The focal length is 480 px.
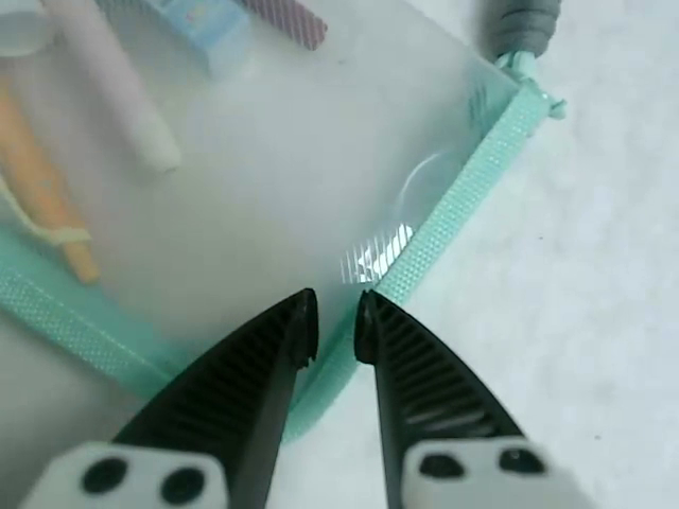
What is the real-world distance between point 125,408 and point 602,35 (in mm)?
186

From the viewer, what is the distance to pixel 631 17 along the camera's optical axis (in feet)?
0.521

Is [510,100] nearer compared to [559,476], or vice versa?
[559,476]

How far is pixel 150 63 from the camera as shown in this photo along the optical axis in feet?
0.472

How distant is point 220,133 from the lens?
0.144 metres

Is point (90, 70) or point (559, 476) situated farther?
point (90, 70)

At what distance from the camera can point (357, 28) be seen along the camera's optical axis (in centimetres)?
15.0

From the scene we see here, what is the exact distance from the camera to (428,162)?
14.9 cm

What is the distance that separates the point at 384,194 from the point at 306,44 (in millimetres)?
53

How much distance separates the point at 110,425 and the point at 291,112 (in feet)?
0.341

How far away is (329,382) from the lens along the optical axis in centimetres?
13.6

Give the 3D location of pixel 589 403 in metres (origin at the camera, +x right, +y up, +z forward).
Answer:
(0.073, -0.045, 0.147)

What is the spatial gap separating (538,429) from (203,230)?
11.7 cm

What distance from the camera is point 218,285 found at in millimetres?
140

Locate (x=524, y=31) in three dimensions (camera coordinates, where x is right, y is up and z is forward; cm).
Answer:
(5.4, 6.9, 14.9)

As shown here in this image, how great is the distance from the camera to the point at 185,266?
14.0cm

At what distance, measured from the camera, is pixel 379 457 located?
139mm

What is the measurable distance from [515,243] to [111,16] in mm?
140

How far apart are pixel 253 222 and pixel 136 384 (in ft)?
0.180

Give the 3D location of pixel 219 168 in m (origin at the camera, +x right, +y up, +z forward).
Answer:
(-0.039, 0.026, 0.143)
